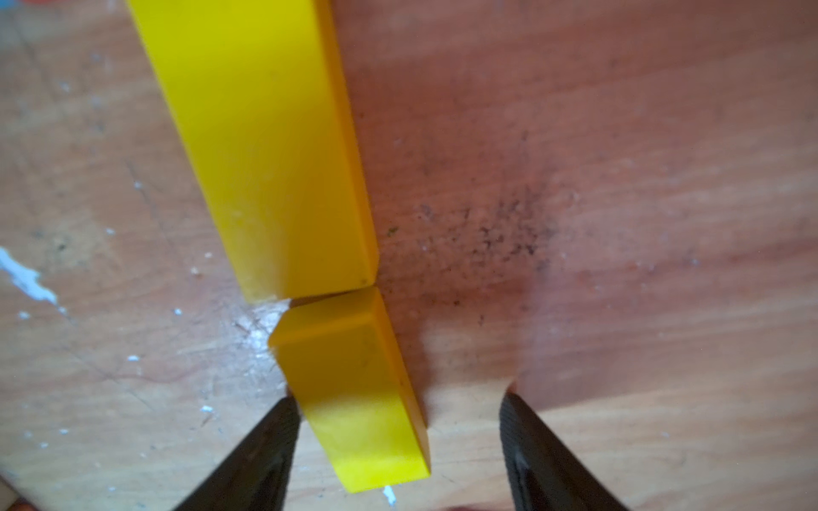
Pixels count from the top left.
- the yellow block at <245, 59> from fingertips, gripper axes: Left: 28 mm / up: 93 mm / back: 3 mm.
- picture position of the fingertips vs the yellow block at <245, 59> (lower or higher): Lower.
